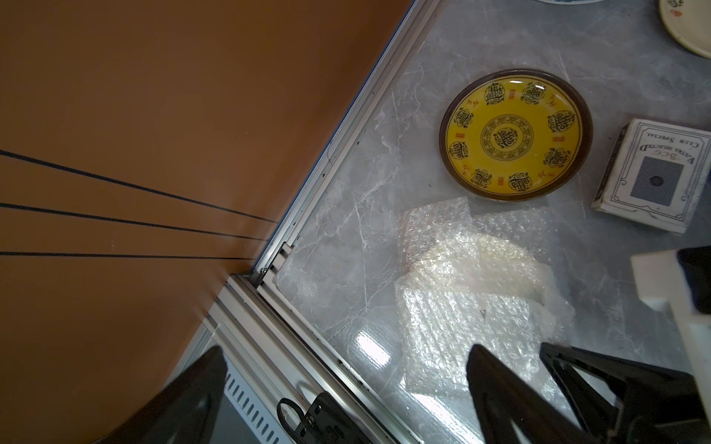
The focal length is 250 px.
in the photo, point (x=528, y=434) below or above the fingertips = below
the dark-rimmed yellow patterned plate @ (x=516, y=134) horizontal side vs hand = right
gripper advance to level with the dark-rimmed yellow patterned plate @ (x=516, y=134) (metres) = 0.239
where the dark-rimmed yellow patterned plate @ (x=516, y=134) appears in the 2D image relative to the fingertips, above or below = above
